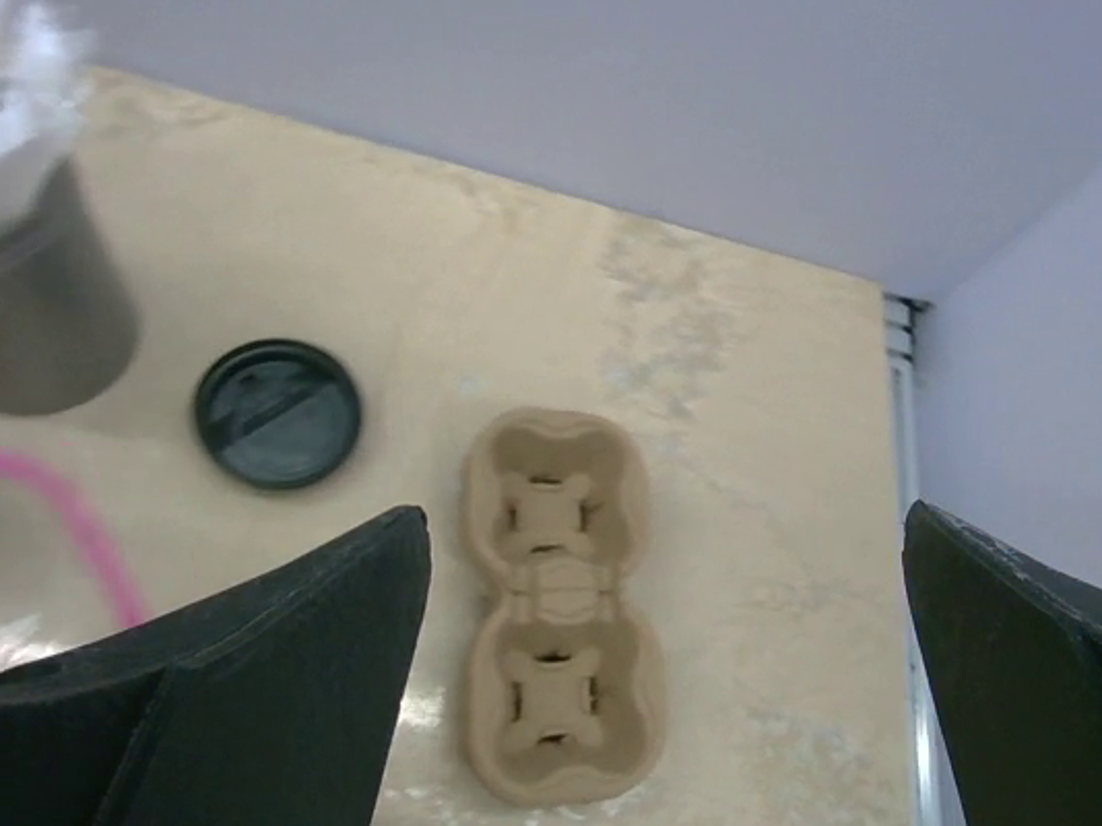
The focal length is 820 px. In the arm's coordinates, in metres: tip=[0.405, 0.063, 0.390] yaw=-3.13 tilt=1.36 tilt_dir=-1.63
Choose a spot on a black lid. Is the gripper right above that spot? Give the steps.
Black lid: pixel (277, 407)
Spot straight below the gripper: (472, 723)
Error right in the picture ≈ -0.132 m
Error up in the picture ≈ 0.180 m
Picture right, in the arm's axes = (cos(yaw), sin(yaw)) = (cos(-3.13), sin(-3.13)) = (-1.000, -0.012)
Picture up, in the arm's axes = (-sin(yaw), cos(yaw)) = (0.012, -1.000)
Move = error right × picture right + error up × picture up = -0.132 × (-1.000, -0.012) + 0.180 × (0.012, -1.000) = (0.134, -0.178) m
New position = tip + move = (0.405, 0.063) + (0.134, -0.178) = (0.539, -0.115) m
Length of the move = √(0.134² + (-0.178)²) = 0.223 m
Lined up (within 0.02 m)? 0.223 ≥ 0.02, so no
